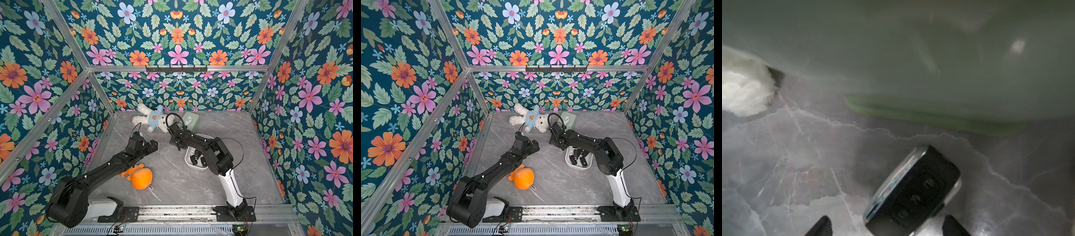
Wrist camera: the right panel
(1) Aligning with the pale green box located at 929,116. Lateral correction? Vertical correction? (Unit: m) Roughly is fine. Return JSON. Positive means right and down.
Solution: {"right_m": 0.03, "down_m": -0.05}
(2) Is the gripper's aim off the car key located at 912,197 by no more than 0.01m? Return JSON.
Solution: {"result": false}
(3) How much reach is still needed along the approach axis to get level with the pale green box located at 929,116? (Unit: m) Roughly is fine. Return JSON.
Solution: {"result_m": 0.03}
